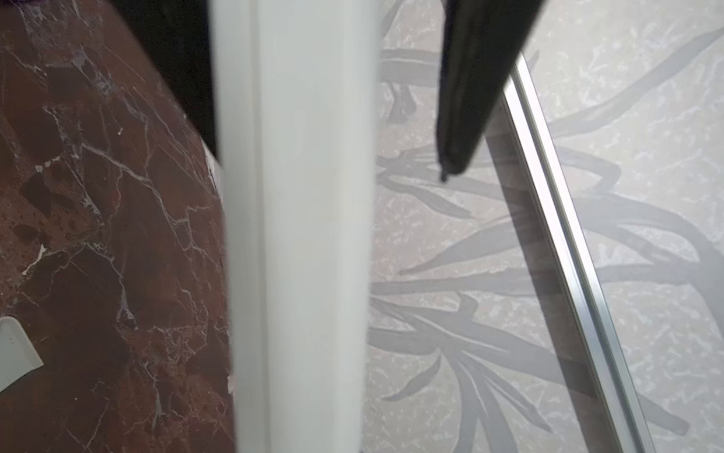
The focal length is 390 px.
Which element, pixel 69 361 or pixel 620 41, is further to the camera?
pixel 620 41

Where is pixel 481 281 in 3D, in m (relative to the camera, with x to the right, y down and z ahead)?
(0.144, 0.066, 0.525)

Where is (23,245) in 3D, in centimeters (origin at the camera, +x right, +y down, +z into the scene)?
(-23.4, 1.2, 23.7)

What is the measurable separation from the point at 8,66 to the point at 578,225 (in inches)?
21.71

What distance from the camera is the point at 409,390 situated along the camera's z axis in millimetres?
542

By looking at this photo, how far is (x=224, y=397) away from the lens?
40.1 cm

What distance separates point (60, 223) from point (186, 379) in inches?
6.87

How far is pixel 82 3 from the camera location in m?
0.371

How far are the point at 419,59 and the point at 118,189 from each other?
15.15 inches

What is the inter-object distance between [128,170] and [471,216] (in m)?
0.401

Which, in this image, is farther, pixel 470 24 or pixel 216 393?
pixel 216 393

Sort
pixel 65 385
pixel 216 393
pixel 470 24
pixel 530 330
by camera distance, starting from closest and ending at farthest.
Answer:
1. pixel 470 24
2. pixel 65 385
3. pixel 216 393
4. pixel 530 330

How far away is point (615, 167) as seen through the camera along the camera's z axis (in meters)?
0.497

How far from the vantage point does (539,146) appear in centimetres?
47.0

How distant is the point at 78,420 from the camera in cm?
23.9

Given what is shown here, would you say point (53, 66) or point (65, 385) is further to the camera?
point (53, 66)

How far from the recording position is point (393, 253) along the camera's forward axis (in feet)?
1.768

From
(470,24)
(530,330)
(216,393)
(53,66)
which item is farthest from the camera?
(530,330)

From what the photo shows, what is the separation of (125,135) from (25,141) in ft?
0.377

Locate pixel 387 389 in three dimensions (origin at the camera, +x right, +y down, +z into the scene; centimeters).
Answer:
(3.0, 21.0, 54.6)

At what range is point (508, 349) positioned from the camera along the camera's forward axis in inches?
20.62

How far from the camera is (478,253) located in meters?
0.524

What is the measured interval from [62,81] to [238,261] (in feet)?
1.279
